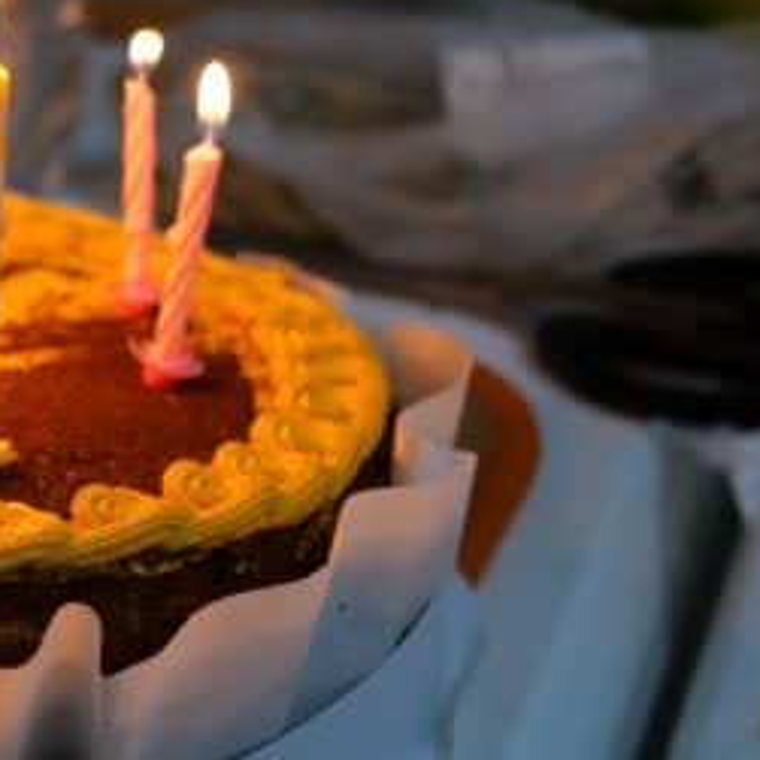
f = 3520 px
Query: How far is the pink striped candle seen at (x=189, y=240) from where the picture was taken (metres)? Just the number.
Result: 0.687
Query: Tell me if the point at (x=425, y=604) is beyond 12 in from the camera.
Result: Yes.
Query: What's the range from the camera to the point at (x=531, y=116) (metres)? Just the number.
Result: 0.905
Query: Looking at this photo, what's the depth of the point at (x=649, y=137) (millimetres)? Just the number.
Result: 896
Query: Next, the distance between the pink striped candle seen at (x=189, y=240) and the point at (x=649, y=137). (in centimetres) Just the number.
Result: 25.1
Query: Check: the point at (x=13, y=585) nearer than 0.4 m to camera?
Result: No.
